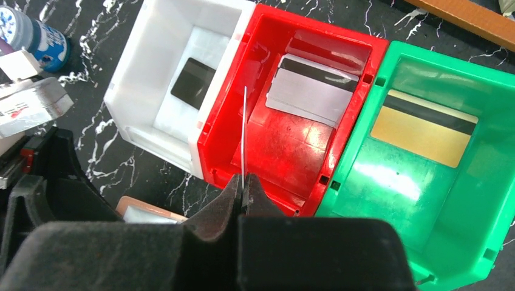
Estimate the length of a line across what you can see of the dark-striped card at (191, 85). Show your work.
Actual span ≈ 5.3 cm
Edge pixels: (184, 101), (203, 64)
Apparent span = sqrt((203 - 184)^2 + (101 - 64)^2) = 42 px
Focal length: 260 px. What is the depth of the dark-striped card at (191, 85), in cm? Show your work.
Depth = focal length * actual span / apparent span = 260 * 5.3 / 42 = 32.8 cm
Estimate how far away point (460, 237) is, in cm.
20.6
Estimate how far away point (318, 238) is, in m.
0.032
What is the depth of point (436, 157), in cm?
25.7
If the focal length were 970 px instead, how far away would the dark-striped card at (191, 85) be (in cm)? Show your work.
Depth = focal length * actual span / apparent span = 970 * 5.3 / 42 = 122.4 cm
